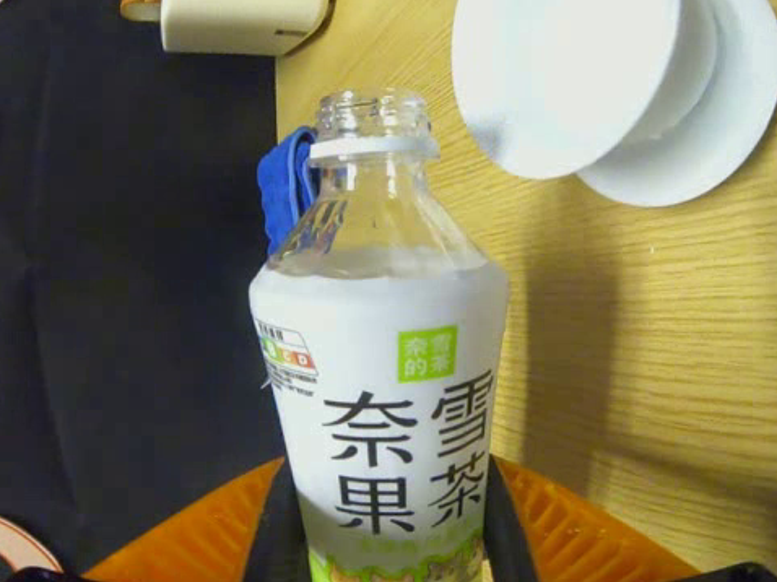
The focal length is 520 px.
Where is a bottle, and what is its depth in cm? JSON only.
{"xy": [377, 291], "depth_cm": 9.8}
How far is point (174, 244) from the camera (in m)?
0.526
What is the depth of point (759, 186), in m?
0.116
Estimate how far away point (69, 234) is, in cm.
47.3
